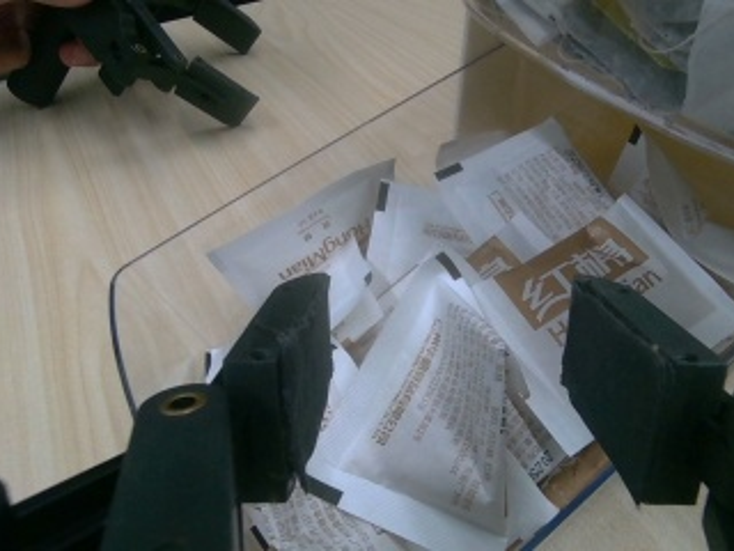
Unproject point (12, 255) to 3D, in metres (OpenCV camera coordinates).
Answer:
(-0.161, -0.009, 0.237)

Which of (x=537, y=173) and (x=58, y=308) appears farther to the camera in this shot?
(x=58, y=308)

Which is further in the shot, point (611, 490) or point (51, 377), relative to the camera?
point (51, 377)

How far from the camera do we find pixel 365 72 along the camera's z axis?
0.338m

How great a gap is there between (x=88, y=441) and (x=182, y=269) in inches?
2.77

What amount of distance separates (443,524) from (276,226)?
3.90 inches

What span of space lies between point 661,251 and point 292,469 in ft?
0.396

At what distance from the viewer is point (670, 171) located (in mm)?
145

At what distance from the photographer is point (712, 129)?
0.324 feet

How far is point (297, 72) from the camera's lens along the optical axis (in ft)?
1.114

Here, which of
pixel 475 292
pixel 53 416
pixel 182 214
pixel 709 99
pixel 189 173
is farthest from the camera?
pixel 189 173

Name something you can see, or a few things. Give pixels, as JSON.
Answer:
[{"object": "clear tray", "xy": [122, 311]}]

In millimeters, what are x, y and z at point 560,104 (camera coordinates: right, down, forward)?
(68, -60, 169)

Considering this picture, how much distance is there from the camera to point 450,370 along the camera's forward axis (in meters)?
0.122

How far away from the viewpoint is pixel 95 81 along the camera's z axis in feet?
1.103

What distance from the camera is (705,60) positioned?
0.092 metres

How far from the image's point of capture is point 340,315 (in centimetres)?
14.2

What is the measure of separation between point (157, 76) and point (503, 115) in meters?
0.184
